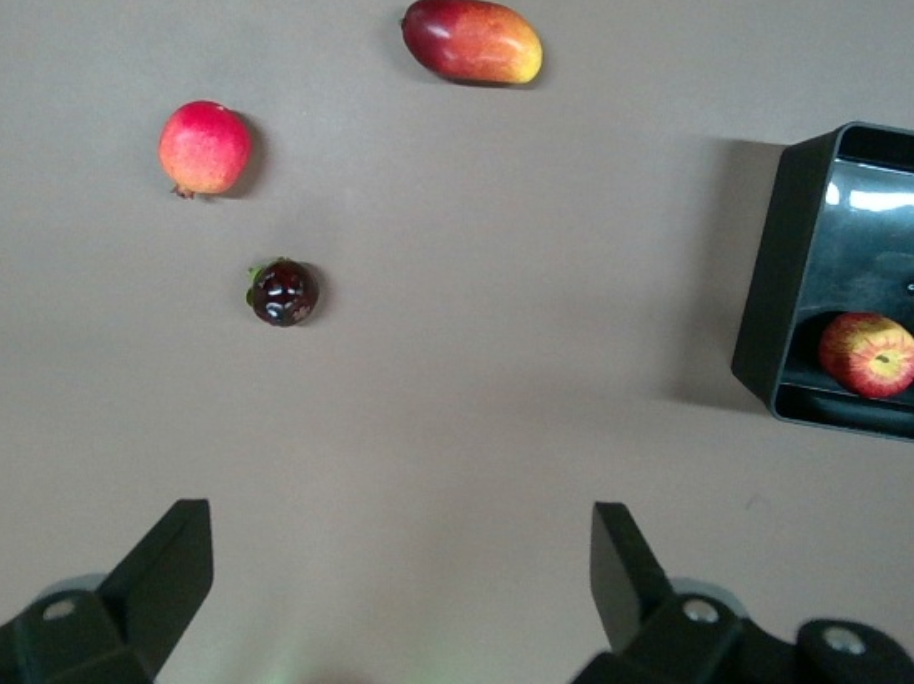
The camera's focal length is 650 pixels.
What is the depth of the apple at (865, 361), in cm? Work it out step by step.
Actual span ≈ 6.9 cm
Edge pixels: (850, 390), (888, 320)
Apparent span = √((888 − 850)² + (390 − 320)²) = 80 px
Distance from the camera = focal length × actual span / apparent span = 650 × 6.9 / 80 = 56.1 cm
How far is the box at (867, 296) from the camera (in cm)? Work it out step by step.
Actual span ≈ 27.0 cm
Edge pixels: (845, 428), (897, 128)
Apparent span = √((897 − 845)² + (428 − 128)²) = 304 px
Distance from the camera = focal length × actual span / apparent span = 650 × 27.0 / 304 = 57.7 cm
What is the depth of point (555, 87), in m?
0.583
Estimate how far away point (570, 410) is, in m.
0.630
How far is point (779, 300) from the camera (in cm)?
54.1
